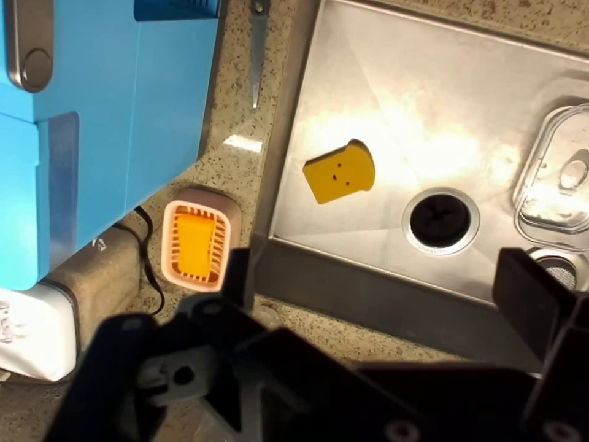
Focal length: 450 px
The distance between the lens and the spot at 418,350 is 61.4 cm.
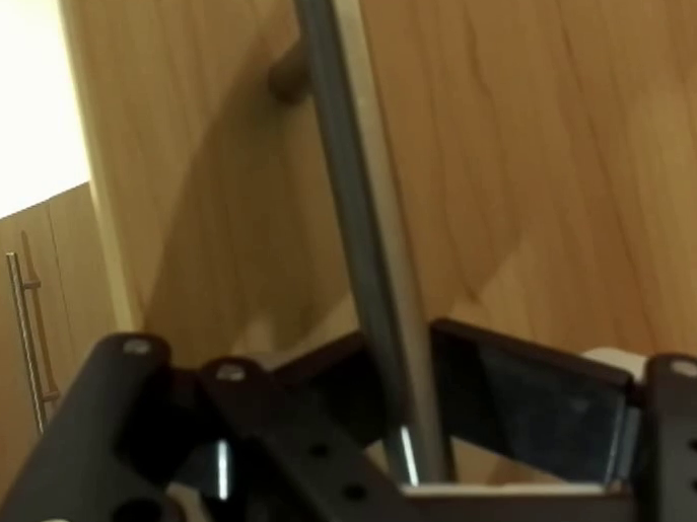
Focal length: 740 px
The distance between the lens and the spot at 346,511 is 8.5 cm.
